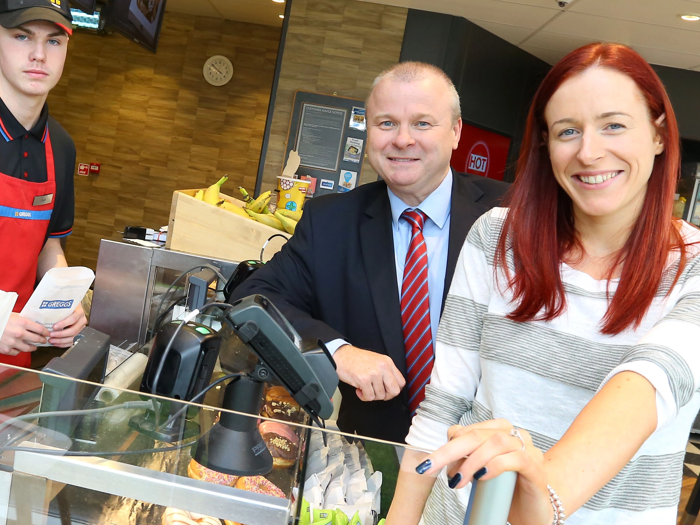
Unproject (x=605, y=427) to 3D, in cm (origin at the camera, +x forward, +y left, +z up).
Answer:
(90, -26, -17)

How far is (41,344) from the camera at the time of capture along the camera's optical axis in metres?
1.79

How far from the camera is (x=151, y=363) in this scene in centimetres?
132

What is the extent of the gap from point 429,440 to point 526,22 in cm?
559

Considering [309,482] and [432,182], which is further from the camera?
[432,182]

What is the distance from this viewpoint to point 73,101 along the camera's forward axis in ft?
29.1

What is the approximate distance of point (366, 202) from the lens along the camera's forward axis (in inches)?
83.3

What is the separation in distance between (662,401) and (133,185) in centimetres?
845

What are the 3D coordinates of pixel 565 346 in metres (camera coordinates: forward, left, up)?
(1.18, -0.29, -0.11)

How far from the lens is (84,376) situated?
1646 mm

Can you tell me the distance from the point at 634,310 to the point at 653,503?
0.81 feet

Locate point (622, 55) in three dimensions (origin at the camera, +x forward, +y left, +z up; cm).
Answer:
(121, -36, 28)

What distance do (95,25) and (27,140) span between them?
3.90 metres

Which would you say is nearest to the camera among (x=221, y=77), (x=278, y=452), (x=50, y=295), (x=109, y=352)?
(x=278, y=452)

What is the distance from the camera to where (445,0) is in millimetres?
6064

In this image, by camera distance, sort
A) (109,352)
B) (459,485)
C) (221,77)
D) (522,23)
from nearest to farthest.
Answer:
(459,485) → (109,352) → (522,23) → (221,77)

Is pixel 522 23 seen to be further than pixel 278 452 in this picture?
Yes

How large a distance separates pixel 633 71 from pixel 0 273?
5.30ft

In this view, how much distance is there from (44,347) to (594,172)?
2.27 m

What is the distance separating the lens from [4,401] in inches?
34.5

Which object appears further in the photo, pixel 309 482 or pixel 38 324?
pixel 38 324

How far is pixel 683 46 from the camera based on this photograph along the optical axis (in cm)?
640

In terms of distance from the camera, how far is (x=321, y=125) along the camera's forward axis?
21.5ft
